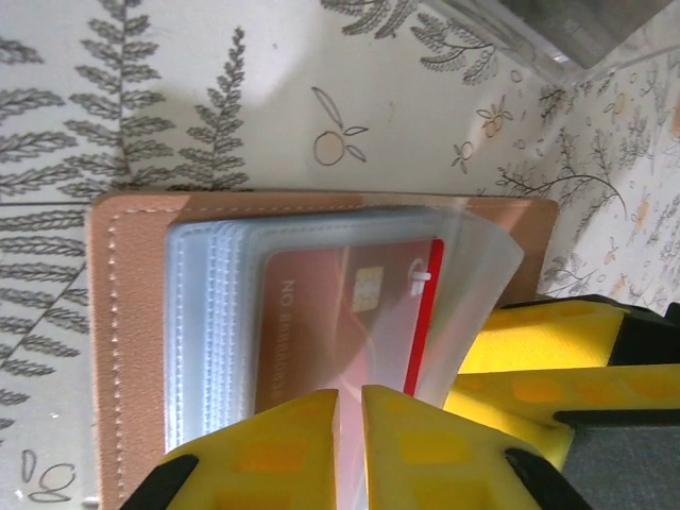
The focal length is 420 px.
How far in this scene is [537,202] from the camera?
151 mm

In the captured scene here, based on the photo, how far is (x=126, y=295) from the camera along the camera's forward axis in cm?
7.4

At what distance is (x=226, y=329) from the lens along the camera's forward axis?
0.259ft

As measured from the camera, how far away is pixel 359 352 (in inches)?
3.96

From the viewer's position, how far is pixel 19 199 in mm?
64

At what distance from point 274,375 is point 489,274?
0.078 metres

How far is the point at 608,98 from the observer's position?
176mm

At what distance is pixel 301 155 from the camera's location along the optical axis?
92mm

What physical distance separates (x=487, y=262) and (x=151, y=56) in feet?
0.345

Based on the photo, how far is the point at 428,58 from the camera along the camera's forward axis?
0.107 meters

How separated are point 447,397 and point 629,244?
21.5cm

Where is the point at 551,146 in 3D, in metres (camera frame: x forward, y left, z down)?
(0.159, -0.080, -0.042)

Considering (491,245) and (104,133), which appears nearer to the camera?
(104,133)

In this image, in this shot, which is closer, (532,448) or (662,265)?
(532,448)

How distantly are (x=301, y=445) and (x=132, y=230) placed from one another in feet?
0.152

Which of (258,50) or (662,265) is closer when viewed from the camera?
(258,50)

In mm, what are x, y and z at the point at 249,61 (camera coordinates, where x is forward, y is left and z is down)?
(79, 18, -38)

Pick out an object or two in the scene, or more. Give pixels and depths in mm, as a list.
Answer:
- red credit card (329,329): 92 mm
- floral-printed table cover (319,85): 90 mm
- salmon-pink folding card holder (125,319): 75 mm
